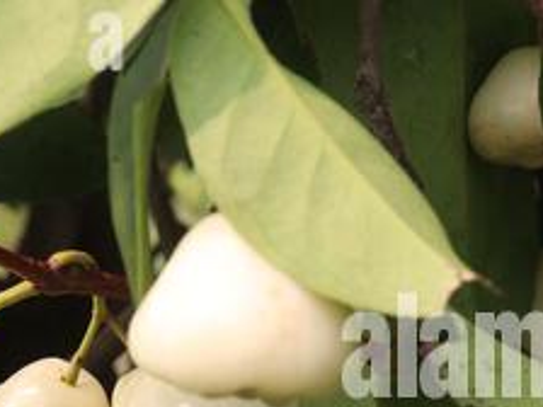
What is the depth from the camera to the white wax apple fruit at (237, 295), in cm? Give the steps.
Edge pixels: (170, 256), (337, 388)
Actual span across the line of sight ≈ 3.2 cm
Apparent span = √((337 − 170)² + (388 − 256)²) = 213 px
Focal length ≈ 3220 px
Distance = focal length × actual span / apparent span = 3220 × 3.2 / 213 = 48.4 cm
